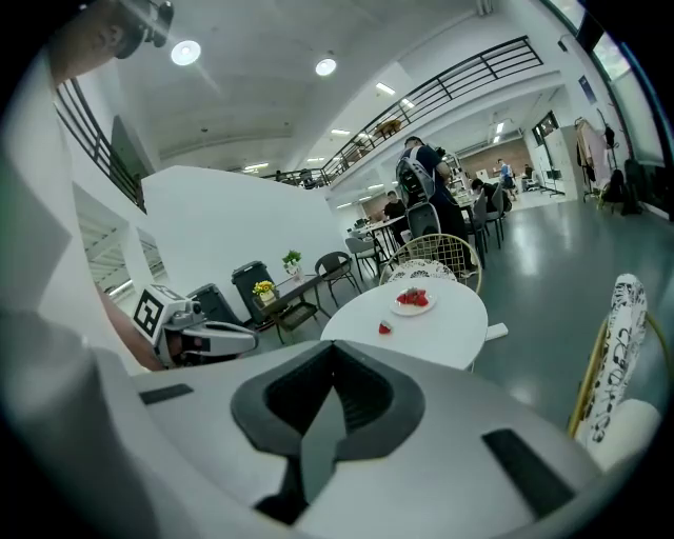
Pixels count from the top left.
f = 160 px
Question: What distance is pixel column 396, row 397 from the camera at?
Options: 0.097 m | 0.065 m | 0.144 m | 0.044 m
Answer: 0.044 m

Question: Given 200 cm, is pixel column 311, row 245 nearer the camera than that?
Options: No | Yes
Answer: No

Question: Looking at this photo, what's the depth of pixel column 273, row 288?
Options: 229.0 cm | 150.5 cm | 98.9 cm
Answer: 150.5 cm

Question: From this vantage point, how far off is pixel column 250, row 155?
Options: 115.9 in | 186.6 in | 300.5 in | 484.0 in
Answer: 186.6 in

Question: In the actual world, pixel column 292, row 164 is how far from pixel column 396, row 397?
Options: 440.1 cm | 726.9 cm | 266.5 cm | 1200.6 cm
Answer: 726.9 cm

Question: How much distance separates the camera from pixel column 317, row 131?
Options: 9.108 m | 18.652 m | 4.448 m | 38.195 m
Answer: 4.448 m

